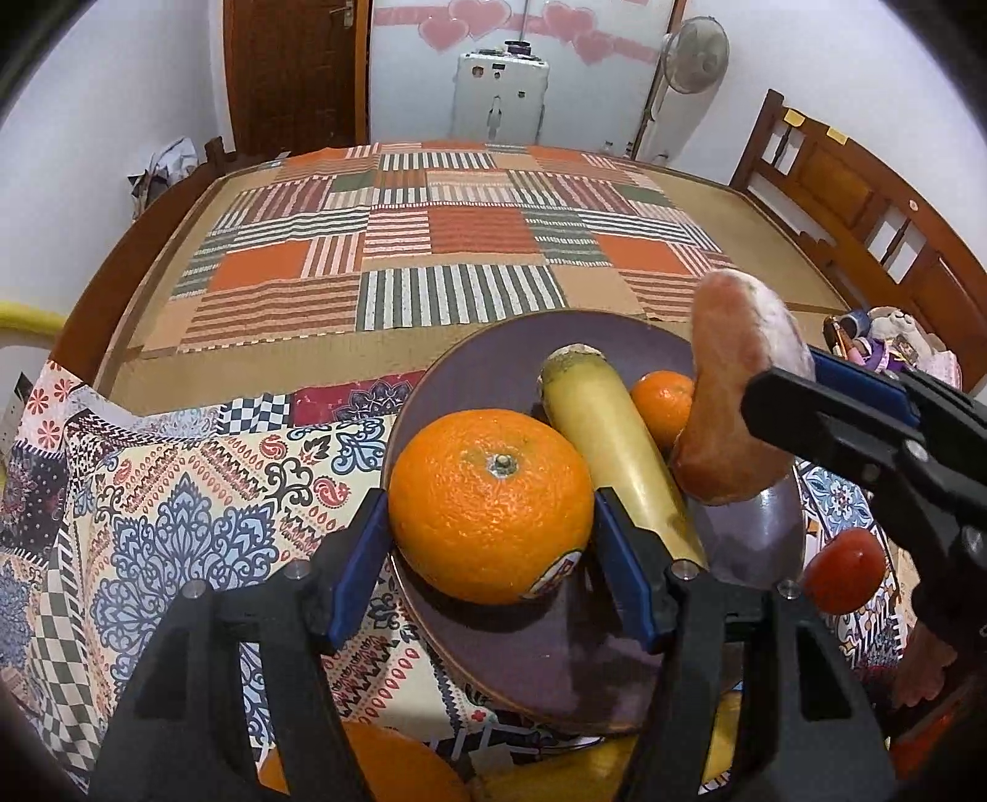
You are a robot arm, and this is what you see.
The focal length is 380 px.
If the camera may only move in a straight line, which of the small orange located at (488,494) or the long yellow fruit located at (587,402) is the shorter trip to bump?
A: the small orange
B: the long yellow fruit
A
Would a student be correct in claiming the camera is closer to the small orange located at (488,494) than to the long yellow fruit located at (587,402)?
A: yes
B: no
A
